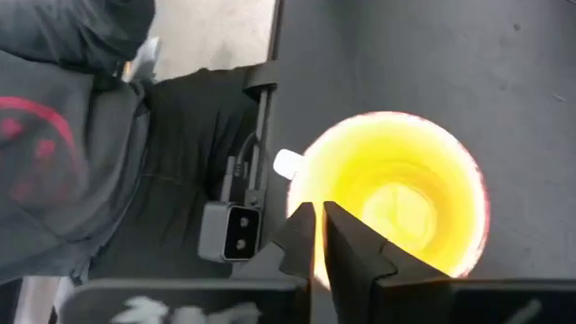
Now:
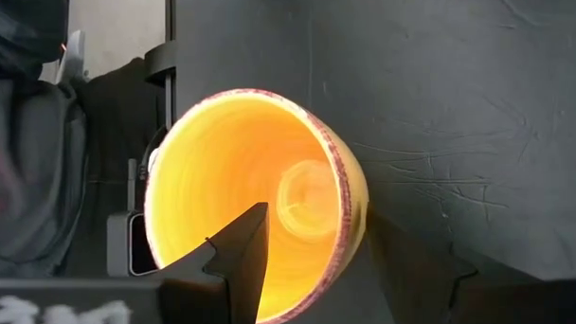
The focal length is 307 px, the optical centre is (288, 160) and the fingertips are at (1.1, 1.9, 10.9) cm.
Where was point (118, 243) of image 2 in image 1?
[216, 231]
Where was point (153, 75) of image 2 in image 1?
[250, 87]
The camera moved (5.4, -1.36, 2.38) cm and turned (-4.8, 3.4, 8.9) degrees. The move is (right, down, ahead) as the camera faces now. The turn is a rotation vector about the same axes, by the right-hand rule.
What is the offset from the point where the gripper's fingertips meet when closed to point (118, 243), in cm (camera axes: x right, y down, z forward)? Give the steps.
In image 1: (216, 231)
Lens distortion: small
Corrected for the turn = (216, 231) rotated by (4.8, -3.4, -8.9) degrees = (208, 217)
Disparity in x = 208 - 118 = 90 px
Pixels from centre = 208 - 288 = -80 px
Depth = (focal length * move right - pixels from centre * move ahead) / disparity = (307 * 5.4 - (-80) * 2.38) / 90 = (1657.8 - (-190.4)) / 90 = 1848.2 / 90 = 20.5 cm
Right of the camera = (x - centre x) * depth / focal length = (118 - 288) * 20.5 / 307 = -11.4 cm
Down from the camera = (y - centre y) * depth / focal length = (243 - 160) * 20.5 / 307 = 5.5 cm
Offset = (right, down, depth) - fingertips = (-11.4, 5.5, 20.5) - (1.1, 1.9, 10.9) = (-12.5, 3.6, 9.6) cm
Would closing now pinch that exact spot? no
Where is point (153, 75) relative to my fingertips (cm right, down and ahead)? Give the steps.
In image 1: (250, 87)
Lens distortion: small
Corrected for the turn = (250, 87) rotated by (4.8, -3.4, -8.9) degrees = (217, 67)
Disparity in x = 217 - 153 = 64 px
Pixels from centre = 217 - 288 = -71 px
Depth = (focal length * move right - pixels from centre * move ahead) / disparity = (307 * 5.4 - (-71) * 2.38) / 64 = (1657.8 - (-168.98)) / 64 = 1826.78 / 64 = 28.5 cm
Right of the camera = (x - centre x) * depth / focal length = (153 - 288) * 28.5 / 307 = -12.5 cm
Down from the camera = (y - centre y) * depth / focal length = (75 - 160) * 28.5 / 307 = -7.9 cm
Offset = (right, down, depth) - fingertips = (-12.5, -7.9, 28.5) - (1.1, 1.9, 10.9) = (-13.6, -9.8, 17.6) cm
Would closing now pinch that exact spot? no
